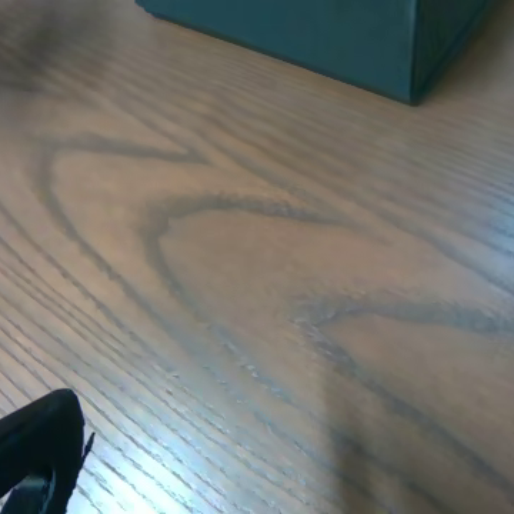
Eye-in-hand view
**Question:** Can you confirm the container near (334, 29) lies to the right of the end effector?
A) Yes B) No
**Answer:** A)

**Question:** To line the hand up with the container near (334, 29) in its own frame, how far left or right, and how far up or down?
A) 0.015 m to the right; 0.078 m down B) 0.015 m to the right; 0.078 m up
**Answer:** B)

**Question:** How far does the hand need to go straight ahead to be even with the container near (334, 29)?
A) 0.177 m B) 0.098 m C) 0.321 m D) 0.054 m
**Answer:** A)

